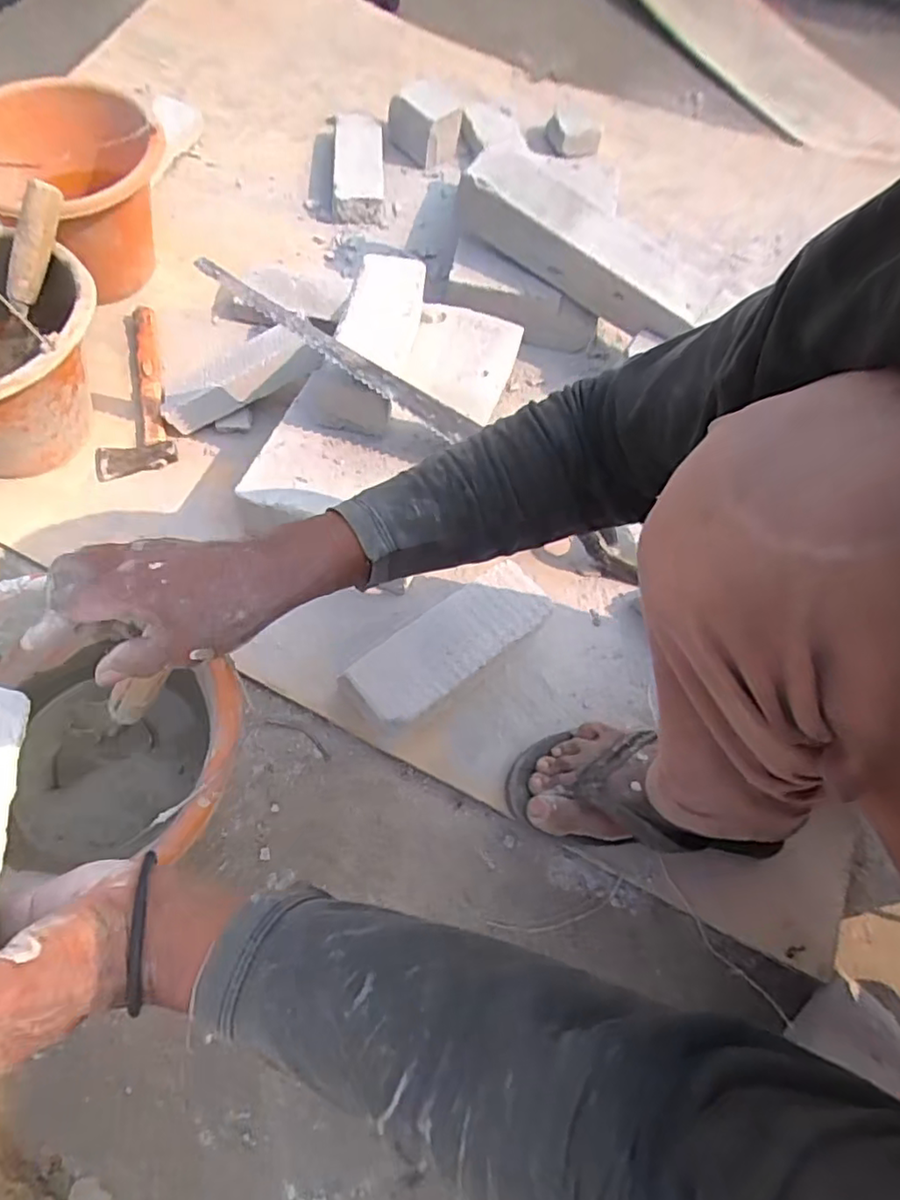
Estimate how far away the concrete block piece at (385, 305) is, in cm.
68.6
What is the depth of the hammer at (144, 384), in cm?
77.7
